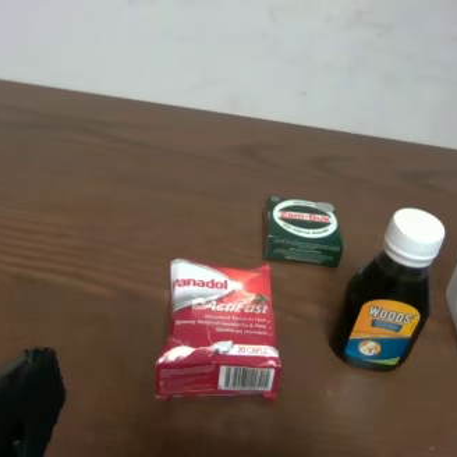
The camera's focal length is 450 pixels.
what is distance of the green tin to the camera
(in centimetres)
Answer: The green tin sits about 37.2 cm away.
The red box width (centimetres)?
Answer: I'd say 6.0 cm.
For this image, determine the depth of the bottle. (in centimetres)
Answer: 26.4 cm from the camera.
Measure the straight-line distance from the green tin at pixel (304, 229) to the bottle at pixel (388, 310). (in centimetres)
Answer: About 12.3 cm, straight-line.
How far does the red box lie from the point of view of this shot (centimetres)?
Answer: Estimated at 25.9 cm.
